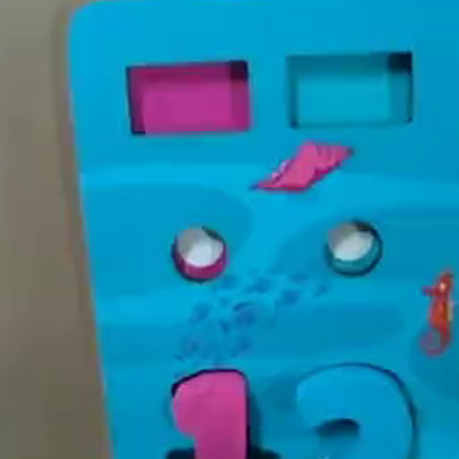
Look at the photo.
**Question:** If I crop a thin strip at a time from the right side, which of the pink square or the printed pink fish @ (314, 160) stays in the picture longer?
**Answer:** the pink square

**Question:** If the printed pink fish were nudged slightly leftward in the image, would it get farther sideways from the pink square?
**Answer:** no

